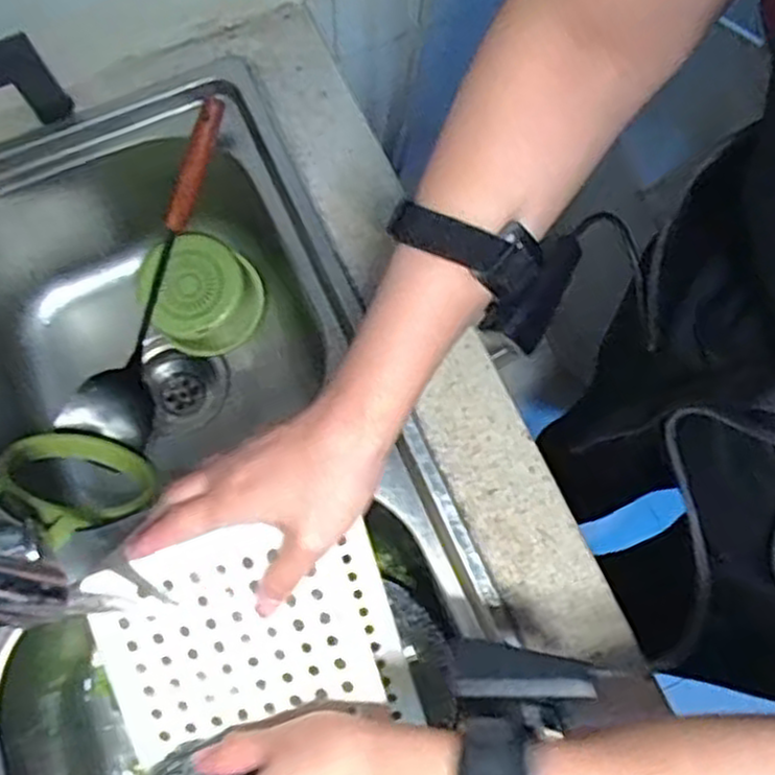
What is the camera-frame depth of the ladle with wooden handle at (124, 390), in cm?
74.9
